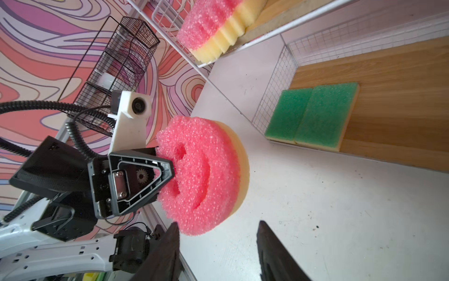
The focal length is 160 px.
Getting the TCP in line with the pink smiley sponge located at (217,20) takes 0.1 centimeters to the left and 11.4 centimeters up.
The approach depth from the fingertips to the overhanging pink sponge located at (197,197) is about 4.0 centimeters.
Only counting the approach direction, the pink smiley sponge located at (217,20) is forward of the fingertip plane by 11.0 centimeters.
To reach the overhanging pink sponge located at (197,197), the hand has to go left.
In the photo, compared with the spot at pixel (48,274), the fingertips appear higher.
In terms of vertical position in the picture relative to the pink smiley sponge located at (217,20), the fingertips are further down.
